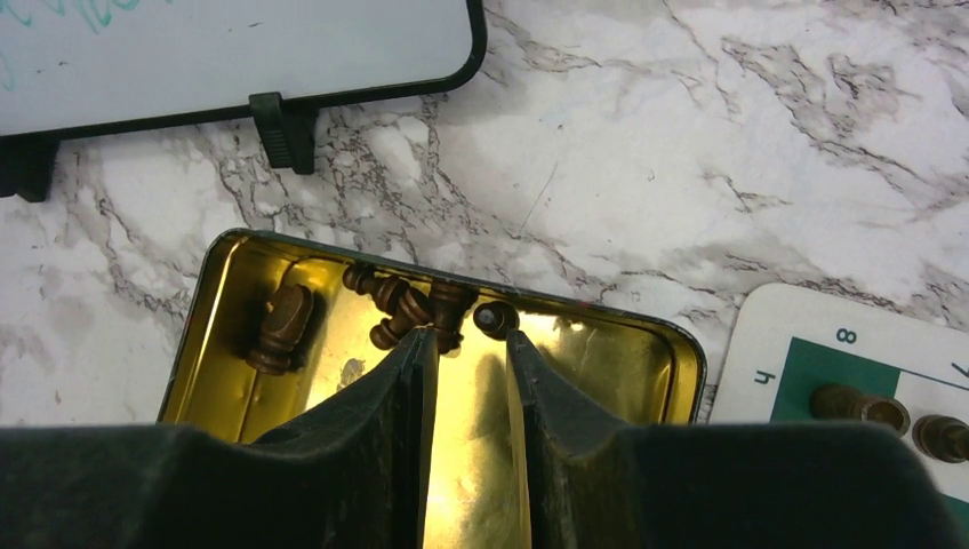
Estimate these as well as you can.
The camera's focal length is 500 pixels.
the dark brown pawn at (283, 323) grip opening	1.7 centimetres
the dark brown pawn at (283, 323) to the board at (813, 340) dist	20.6 centimetres
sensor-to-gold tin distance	19.4 centimetres
